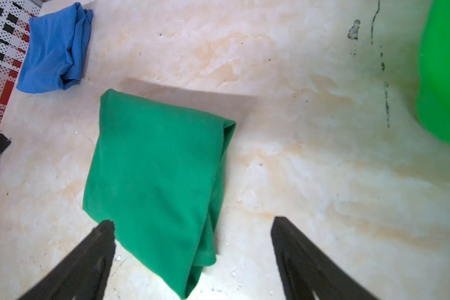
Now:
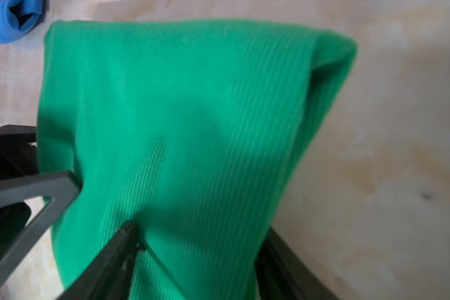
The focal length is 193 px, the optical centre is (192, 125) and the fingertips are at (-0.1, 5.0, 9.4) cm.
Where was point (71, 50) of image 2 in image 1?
[127, 111]
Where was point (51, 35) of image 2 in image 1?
[109, 97]
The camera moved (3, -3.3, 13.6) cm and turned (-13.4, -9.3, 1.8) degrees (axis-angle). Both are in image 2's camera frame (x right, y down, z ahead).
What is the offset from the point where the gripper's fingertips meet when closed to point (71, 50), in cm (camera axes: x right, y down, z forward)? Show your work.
In image 1: (127, 111)
Lens distortion: small
Without the rotation = (127, 111) rotated by (13.4, 9.3, -1.8) degrees = (157, 67)
Parallax in x = 157 - 71 = 86 px
Pixels from centre = 157 - 192 = -35 px
Depth = (focal length · move right - pixels from centre · move ahead) / parallax = (193 · 3 - (-35) · 13.6) / 86 = (579 - (-476)) / 86 = 1055 / 86 = 12.3 cm
Right of the camera ≈ -7.7 cm
Down from the camera ≈ -4.5 cm
From the fingertips = (right, down, depth) - fingertips = (-7.7, -4.5, 12.3) - (-0.1, 5.0, 9.4) = (-7.6, -9.5, 2.9) cm
Between the fingers? no
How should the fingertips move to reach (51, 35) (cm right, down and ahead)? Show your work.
In image 1: (109, 97)
Lens distortion: small
Without the rotation = (109, 97) rotated by (13.4, 9.3, -1.8) degrees = (139, 54)
Parallax in x = 139 - 51 = 88 px
Pixels from centre = 139 - 192 = -53 px
Depth = (focal length · move right - pixels from centre · move ahead) / parallax = (193 · 3 - (-53) · 13.6) / 88 = (579 - (-720.8)) / 88 = 1299.8 / 88 = 14.8 cm
Right of the camera ≈ -10.9 cm
Down from the camera ≈ -6.5 cm
From the fingertips = (right, down, depth) - fingertips = (-10.9, -6.5, 14.8) - (-0.1, 5.0, 9.4) = (-10.8, -11.5, 5.4) cm
Between the fingers? no
